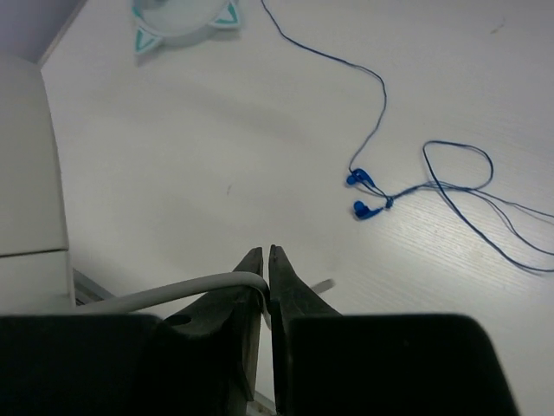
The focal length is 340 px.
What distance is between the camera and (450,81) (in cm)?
41.1

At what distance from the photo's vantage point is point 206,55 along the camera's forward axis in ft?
1.66

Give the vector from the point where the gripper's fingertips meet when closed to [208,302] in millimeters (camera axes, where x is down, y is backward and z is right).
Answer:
(4, 62, -13)

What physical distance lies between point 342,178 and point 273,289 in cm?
32.7

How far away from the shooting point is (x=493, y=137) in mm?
382

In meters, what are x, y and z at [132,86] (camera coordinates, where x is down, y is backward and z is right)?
(-0.191, -0.522, -0.226)

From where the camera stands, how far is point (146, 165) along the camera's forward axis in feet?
1.56

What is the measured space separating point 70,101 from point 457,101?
22.25 inches

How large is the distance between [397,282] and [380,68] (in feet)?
0.89

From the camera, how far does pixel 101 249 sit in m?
0.46

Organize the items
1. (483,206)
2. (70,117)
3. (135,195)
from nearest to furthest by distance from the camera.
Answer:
(483,206), (135,195), (70,117)

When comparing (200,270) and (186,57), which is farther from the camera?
(186,57)

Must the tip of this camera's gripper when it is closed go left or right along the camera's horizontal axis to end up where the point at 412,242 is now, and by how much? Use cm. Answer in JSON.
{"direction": "right", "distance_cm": 15.0}

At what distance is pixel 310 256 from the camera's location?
39.1cm

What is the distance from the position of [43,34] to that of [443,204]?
0.72 m

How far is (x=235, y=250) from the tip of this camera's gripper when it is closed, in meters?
0.27

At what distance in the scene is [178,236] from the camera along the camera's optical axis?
1.429 ft

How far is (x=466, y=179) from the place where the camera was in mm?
376

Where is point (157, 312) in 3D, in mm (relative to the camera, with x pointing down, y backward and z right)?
(123, -410, -147)

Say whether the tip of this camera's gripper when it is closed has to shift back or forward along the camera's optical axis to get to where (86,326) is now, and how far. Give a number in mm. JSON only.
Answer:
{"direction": "back", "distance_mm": 116}

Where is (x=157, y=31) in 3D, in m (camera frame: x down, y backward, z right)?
(-0.266, -0.504, -0.181)

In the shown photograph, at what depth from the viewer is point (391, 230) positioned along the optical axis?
0.38 meters

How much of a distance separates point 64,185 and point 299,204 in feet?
1.16

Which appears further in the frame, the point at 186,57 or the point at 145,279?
the point at 186,57

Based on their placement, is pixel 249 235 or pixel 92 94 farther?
pixel 92 94

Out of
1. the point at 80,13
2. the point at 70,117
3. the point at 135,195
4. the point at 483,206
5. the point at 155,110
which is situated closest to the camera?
the point at 483,206

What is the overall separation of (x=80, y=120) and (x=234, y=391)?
0.58 metres
